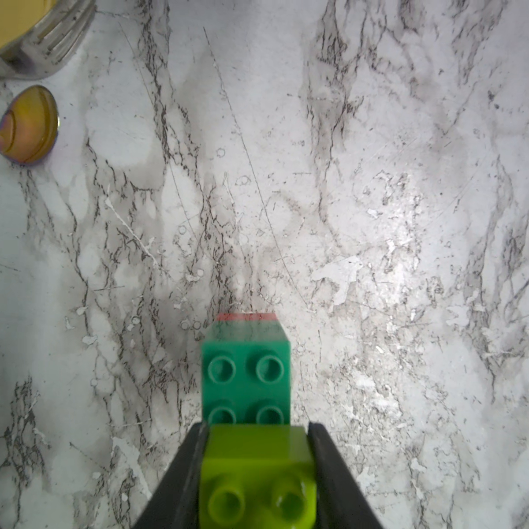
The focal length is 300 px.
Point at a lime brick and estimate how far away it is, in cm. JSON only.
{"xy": [256, 480], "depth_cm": 7.0}
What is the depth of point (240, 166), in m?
0.189
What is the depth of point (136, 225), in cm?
18.7
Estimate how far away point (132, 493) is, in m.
0.194
